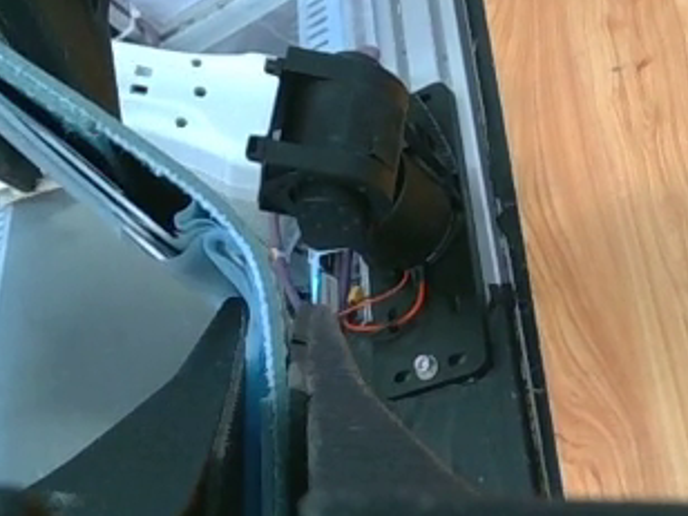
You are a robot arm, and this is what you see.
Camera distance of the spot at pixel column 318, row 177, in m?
0.461 meters.
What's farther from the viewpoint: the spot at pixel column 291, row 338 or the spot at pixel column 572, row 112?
The spot at pixel column 572, row 112.
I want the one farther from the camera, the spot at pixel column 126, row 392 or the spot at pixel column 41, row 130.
The spot at pixel column 126, row 392.
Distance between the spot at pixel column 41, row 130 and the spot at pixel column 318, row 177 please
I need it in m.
0.309 meters.
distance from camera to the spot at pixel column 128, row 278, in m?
0.736 meters.
